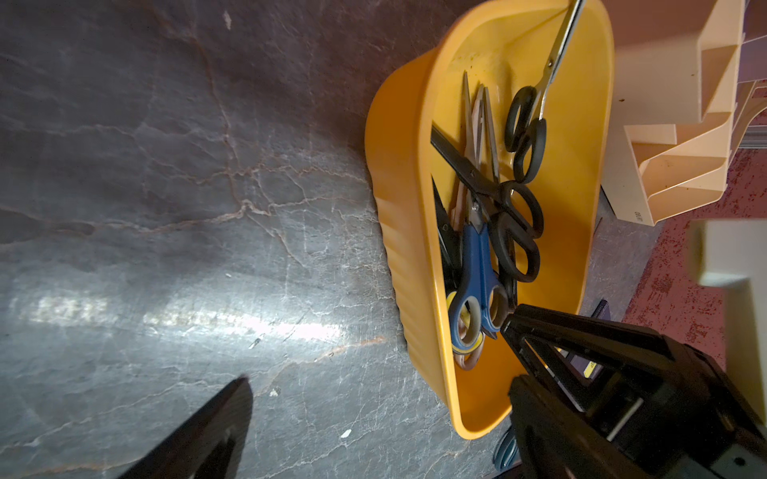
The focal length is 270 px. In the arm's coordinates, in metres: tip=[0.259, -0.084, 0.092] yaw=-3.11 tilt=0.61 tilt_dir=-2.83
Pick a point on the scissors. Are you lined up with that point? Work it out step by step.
Scissors: at (489, 199)
Where the gripper would land if it went straight down: (304, 291)
Gap right in the picture: about 0.126 m
Gap up in the picture: about 0.042 m
Picture right, in the arm's axes = (cos(yaw), sin(yaw)) = (cos(-3.11), sin(-3.11)) = (-1.000, -0.032)
Picture up, in the arm's axes = (-sin(yaw), cos(yaw)) = (0.032, -1.000)
Move = gap right * picture right + gap up * picture up = 0.126 * (-1.000, -0.032) + 0.042 * (0.032, -1.000) = (-0.125, -0.046) m
New position = tip + move = (0.259, -0.084) + (-0.125, -0.046) = (0.134, -0.130) m
Length of the move = sqrt((-0.125)^2 + (-0.046)^2) = 0.133 m
Lined up (within 0.02 m)? 0.133 >= 0.02, so no
